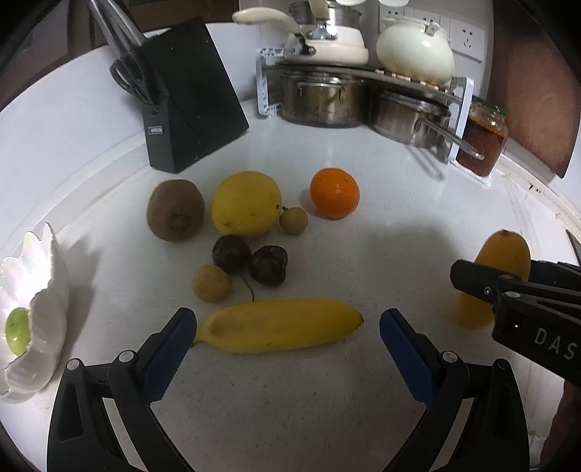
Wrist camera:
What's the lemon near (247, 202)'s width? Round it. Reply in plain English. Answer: To fit around the lemon near (247, 202), the fingers should spread 5 centimeters.
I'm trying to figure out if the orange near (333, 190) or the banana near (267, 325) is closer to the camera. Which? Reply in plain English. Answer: Measured from the camera, the closer of the orange near (333, 190) and the banana near (267, 325) is the banana.
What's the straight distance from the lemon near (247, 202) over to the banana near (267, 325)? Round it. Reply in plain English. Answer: Taking depth into account, the lemon near (247, 202) and the banana near (267, 325) are 9 centimeters apart.
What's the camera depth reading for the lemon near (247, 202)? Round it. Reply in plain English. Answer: The lemon near (247, 202) has a depth from the camera of 15 centimeters.
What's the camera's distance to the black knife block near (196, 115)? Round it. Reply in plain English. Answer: The black knife block near (196, 115) appears at a camera distance of 26 centimeters.
